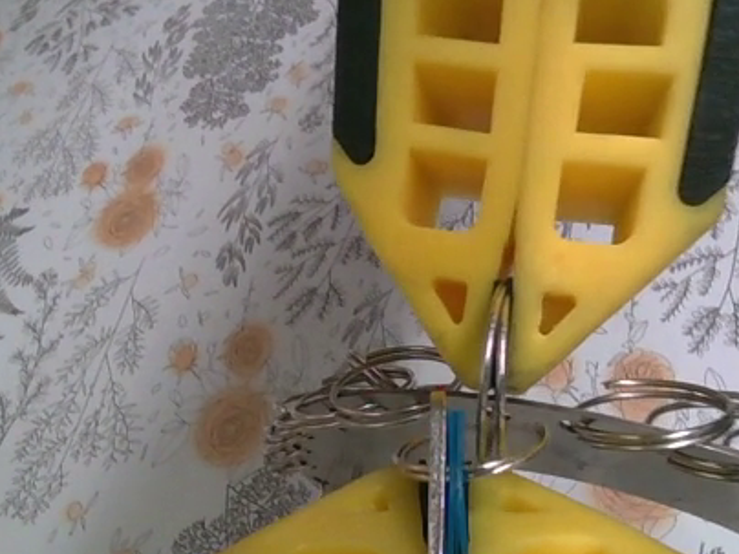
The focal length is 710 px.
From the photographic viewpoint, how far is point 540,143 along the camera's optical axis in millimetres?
86

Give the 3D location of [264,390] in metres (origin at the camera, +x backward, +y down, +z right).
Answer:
(-0.370, 0.057, -0.053)

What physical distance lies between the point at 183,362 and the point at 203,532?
9.3 centimetres

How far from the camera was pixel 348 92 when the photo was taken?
0.092 meters

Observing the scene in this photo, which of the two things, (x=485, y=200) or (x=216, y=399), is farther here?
(x=216, y=399)

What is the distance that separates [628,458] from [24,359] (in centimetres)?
40.8

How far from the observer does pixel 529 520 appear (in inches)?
2.99

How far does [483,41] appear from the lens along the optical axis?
99mm

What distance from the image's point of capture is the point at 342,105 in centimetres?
9.2

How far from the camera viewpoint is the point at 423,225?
10.0cm

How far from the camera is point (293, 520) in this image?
0.079 metres

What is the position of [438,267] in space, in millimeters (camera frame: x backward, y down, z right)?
(-94, -1, 9)

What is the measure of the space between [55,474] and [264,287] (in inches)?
5.63

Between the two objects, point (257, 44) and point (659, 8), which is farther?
point (257, 44)

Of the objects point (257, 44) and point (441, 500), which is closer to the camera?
point (441, 500)

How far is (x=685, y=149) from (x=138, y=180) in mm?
446

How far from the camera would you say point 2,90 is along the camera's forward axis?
58.9cm
